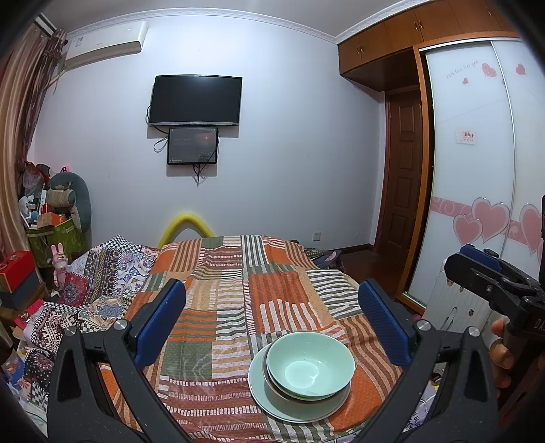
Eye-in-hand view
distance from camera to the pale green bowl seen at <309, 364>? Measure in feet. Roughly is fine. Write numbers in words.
One foot.
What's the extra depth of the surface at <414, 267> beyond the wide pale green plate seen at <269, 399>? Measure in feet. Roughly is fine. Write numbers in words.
Three feet.
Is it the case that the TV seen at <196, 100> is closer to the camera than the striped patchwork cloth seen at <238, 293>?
No.
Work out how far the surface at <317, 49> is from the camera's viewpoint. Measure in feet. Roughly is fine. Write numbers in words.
Five feet.
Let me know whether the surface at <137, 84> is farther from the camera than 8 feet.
No.
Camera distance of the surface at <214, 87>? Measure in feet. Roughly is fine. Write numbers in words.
Five feet.
